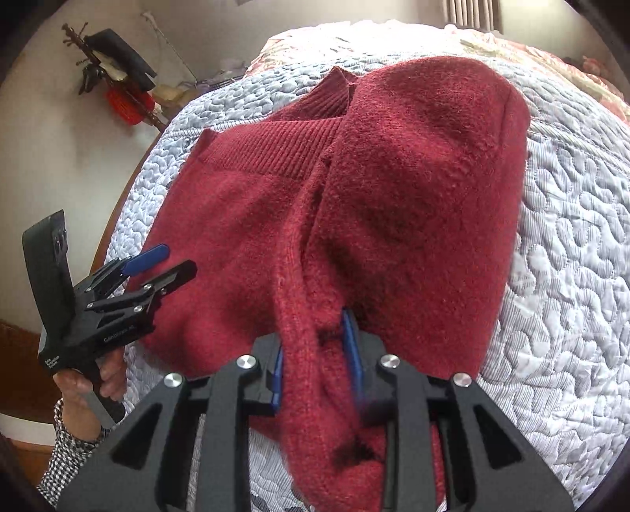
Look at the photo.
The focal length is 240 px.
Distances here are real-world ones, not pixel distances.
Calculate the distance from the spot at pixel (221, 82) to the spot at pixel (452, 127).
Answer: Around 86.2 inches
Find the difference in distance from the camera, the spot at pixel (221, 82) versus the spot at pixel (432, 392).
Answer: Around 57.7 inches
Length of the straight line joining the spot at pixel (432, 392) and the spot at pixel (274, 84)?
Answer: Around 15.2 inches
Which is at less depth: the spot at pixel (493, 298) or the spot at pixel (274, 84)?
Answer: The spot at pixel (493, 298)
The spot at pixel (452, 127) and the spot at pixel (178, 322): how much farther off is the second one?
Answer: Around 3.5 inches
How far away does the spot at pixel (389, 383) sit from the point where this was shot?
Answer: Around 2.7 inches
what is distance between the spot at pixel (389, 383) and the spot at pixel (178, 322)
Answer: Around 7.8 inches
